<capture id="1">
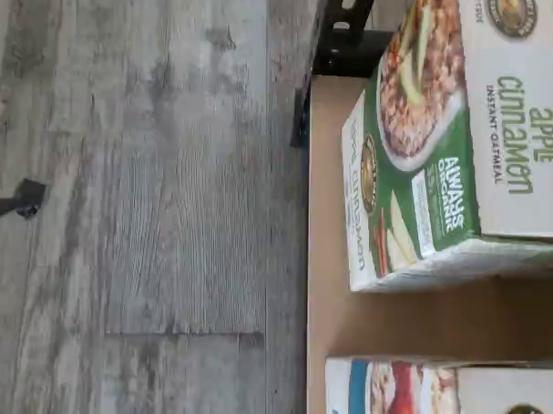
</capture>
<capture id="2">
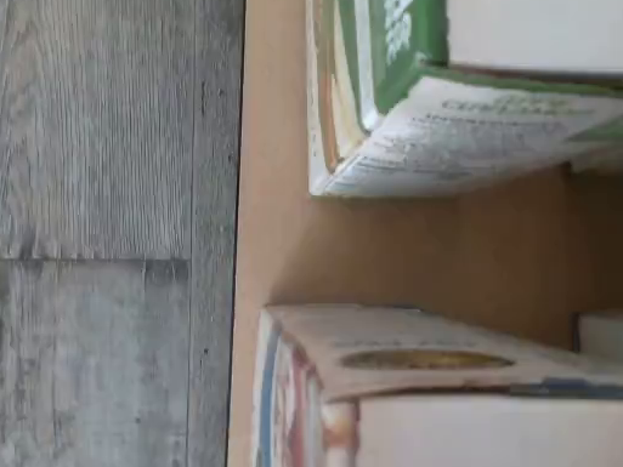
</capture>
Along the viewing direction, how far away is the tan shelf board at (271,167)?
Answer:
303 mm
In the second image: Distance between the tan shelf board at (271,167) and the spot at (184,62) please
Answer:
112 mm
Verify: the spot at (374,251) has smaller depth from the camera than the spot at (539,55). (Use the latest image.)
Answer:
no
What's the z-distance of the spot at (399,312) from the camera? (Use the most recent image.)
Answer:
257 mm
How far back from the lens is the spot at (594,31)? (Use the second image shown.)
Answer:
104 mm
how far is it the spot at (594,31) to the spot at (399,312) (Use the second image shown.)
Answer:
163 mm
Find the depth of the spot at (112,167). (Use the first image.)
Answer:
482 mm
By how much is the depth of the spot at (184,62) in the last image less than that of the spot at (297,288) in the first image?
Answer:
82 mm
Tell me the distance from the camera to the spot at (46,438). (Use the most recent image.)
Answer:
370 mm
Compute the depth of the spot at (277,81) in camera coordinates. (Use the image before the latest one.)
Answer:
506 mm
